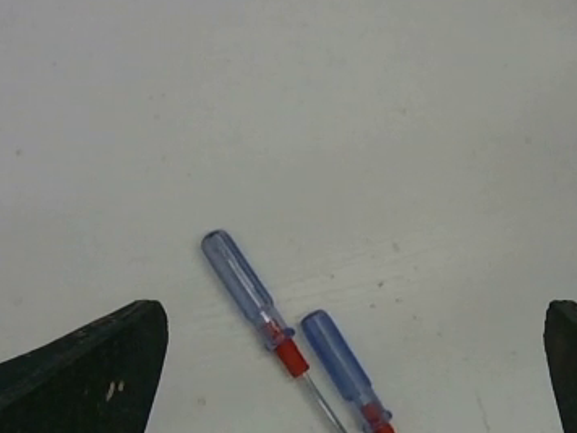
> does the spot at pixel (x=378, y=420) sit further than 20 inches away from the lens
no
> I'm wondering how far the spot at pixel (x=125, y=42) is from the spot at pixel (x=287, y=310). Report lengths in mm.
209 millimeters
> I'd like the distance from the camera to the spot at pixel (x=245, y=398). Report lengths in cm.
38.2 centimeters
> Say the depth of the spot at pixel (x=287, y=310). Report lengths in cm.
40.2 centimeters
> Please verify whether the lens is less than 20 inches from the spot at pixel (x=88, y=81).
yes
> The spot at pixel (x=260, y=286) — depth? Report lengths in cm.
39.2 centimeters
